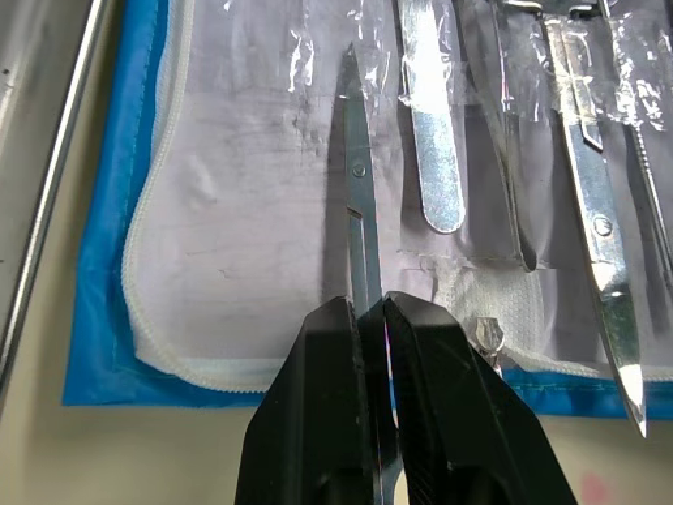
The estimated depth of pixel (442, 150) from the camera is 4.9 in.
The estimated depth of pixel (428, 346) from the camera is 2.9 in.
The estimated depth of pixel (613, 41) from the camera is 5.4 in.
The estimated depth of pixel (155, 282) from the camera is 4.3 in.
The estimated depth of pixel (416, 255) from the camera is 4.8 in.
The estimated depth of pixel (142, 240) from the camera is 4.4 in.
